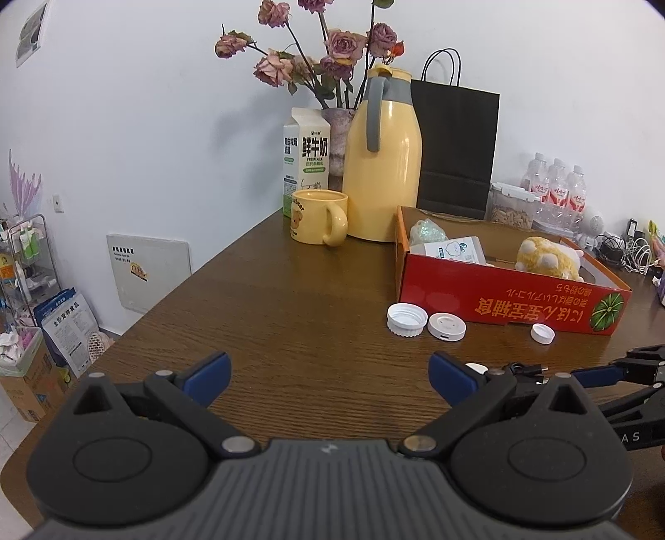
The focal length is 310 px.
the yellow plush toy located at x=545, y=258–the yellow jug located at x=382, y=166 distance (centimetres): 29.1
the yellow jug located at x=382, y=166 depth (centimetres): 48.2
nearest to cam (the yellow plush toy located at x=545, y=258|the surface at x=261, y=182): yellow plush toy located at x=545, y=258
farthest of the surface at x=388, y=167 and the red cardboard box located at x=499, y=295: surface at x=388, y=167
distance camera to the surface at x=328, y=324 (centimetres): 30.8
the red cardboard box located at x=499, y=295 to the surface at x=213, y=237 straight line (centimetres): 81.8
